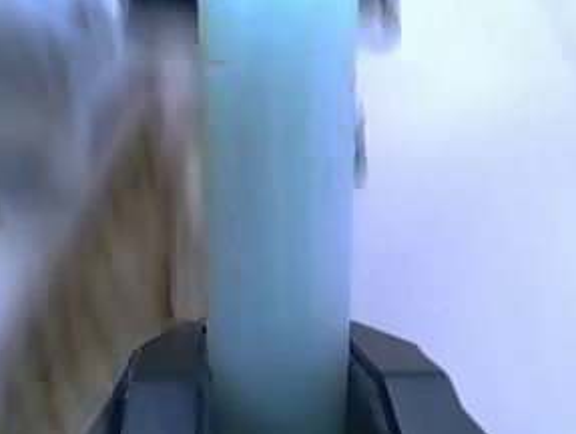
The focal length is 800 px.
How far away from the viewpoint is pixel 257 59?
0.080 metres

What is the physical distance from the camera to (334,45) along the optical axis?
0.269ft

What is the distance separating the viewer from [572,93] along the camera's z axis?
1.771 feet

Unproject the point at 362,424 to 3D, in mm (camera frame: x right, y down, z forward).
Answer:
(7, 21, 79)

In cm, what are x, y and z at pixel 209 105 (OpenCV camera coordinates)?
(-0.8, -1.1, 8.2)

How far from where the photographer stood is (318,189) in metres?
0.081

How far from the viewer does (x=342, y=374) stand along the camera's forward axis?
0.276 ft

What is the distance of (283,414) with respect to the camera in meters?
0.081

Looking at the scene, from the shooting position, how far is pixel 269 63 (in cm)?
8.0

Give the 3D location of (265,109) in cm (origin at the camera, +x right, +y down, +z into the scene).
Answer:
(-0.2, -1.1, 8.0)

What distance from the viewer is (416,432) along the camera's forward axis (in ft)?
0.233

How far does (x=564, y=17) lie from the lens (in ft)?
2.039
